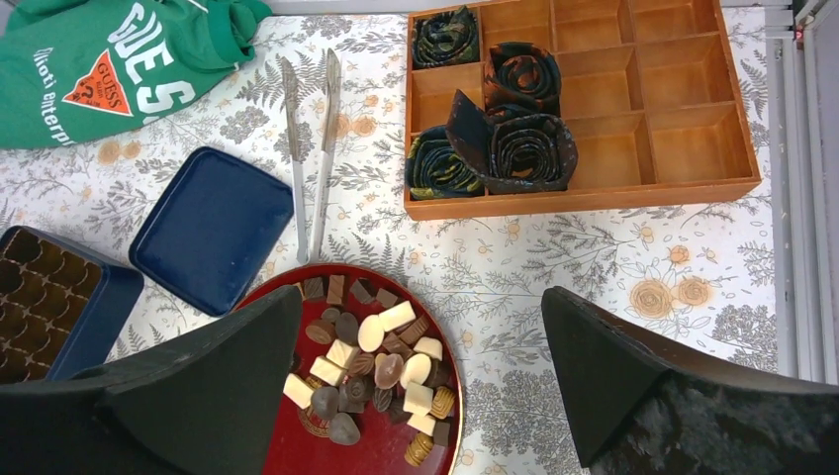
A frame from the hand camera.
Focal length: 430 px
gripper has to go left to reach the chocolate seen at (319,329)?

yes

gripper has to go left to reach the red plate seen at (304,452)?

yes

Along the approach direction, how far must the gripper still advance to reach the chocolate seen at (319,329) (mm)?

144

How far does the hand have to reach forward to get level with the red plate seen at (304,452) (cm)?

3.7

